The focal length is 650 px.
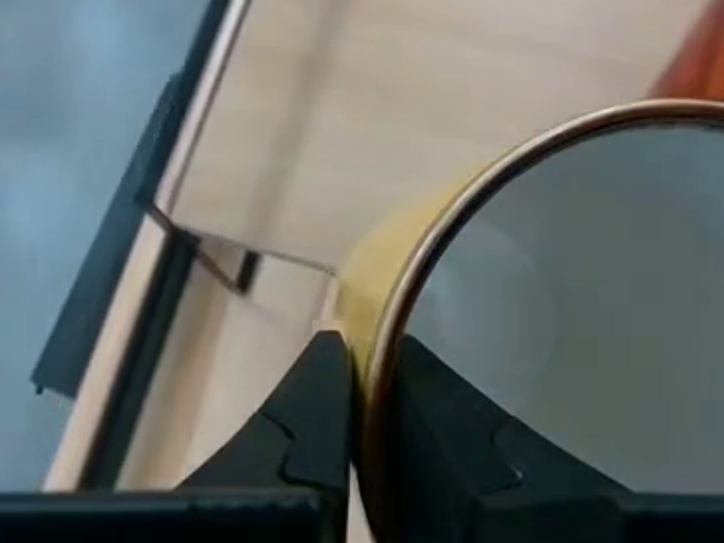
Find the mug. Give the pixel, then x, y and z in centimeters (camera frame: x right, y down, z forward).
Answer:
(671, 309), at (6.4, 0.8, 13.9)

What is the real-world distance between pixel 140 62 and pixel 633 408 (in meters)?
1.475

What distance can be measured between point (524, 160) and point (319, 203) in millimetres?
217

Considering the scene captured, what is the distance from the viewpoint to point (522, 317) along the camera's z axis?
144mm

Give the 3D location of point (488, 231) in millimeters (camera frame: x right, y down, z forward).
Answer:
(26, -8, 137)

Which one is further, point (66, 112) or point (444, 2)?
point (66, 112)

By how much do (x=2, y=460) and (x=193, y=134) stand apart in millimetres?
1168

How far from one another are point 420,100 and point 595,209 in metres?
0.204

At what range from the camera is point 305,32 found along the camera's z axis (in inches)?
12.99

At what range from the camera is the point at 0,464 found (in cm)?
120.4

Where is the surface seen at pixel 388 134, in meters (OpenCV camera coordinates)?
(0.013, -0.067, 0.317)

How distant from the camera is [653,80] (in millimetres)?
324

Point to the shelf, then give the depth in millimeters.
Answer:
[472,50], 328 millimeters

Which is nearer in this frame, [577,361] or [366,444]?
[366,444]

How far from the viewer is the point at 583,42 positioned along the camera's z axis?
1.079 ft

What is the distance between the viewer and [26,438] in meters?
1.217

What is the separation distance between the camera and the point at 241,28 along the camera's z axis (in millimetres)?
328

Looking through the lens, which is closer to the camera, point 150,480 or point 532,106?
point 532,106

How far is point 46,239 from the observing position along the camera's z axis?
131.0 cm
